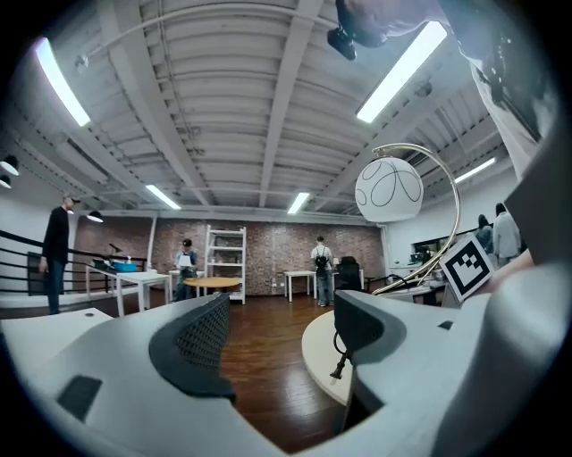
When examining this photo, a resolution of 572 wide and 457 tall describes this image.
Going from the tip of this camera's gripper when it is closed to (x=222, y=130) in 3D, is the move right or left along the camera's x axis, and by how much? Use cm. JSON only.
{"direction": "left", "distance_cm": 95.4}

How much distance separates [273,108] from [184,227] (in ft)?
14.155

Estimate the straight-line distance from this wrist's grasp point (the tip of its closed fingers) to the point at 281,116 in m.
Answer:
1.807

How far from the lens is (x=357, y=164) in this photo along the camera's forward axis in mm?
2379

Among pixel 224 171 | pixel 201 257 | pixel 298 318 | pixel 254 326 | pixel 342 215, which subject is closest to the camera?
pixel 254 326

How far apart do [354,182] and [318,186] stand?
3.179 feet

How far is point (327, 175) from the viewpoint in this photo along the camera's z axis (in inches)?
119.88

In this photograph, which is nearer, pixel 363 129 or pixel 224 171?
pixel 363 129

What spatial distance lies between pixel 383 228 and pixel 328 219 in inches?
110.33

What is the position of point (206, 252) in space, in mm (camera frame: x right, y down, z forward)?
(-2008, 679, 3237)

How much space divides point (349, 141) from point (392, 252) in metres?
5.429

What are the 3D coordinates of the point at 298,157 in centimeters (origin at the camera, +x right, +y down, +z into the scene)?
(30.3, -135.5, 246.9)

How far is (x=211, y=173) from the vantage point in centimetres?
278.9

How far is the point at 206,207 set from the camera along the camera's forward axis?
3714 millimetres

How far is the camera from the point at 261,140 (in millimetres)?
2023

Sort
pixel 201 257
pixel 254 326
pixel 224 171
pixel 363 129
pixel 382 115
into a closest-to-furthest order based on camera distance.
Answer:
pixel 382 115 < pixel 363 129 < pixel 254 326 < pixel 224 171 < pixel 201 257

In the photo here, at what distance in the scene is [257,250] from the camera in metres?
4.212

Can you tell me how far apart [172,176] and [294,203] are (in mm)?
3106

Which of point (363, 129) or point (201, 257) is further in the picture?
point (201, 257)

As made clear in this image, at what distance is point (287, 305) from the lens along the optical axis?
3.123 metres

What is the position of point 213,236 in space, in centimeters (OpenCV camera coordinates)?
(-221.2, 33.5, 396.4)

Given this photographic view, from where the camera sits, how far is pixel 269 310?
283.4cm

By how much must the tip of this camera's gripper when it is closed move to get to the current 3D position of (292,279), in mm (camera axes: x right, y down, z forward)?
(293, 1705, 4132)

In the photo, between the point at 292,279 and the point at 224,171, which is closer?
the point at 224,171

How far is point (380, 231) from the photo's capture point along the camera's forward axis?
567.7 cm

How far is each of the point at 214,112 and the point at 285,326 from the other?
139.49 inches

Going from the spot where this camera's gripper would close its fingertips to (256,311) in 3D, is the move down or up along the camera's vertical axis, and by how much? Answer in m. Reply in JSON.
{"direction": "down", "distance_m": 1.872}
